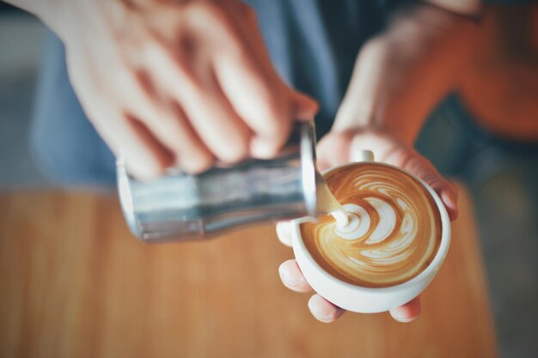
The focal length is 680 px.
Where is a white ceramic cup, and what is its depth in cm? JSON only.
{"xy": [369, 294], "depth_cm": 39.0}
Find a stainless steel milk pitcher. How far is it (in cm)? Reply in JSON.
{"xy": [223, 195], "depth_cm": 41.3}
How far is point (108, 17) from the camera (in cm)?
46.4
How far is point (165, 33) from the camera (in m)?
0.466
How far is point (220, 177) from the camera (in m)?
0.422
